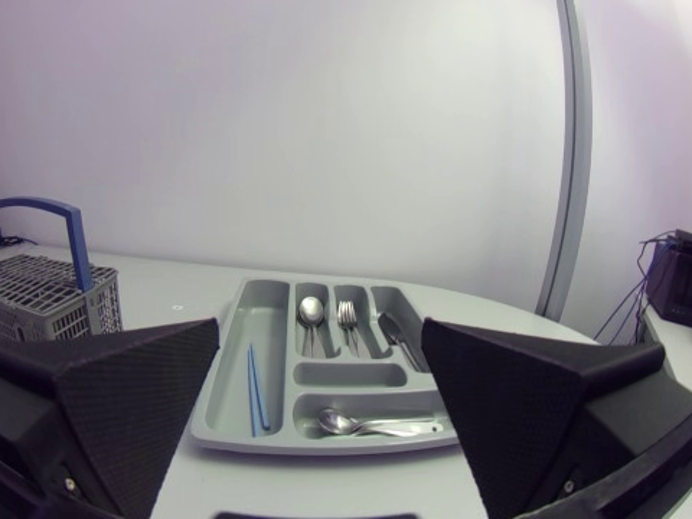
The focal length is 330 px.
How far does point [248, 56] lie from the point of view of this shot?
65.5 cm
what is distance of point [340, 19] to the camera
64.9 cm
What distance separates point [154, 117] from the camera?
66.8 cm
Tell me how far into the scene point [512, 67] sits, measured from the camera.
71.8 cm
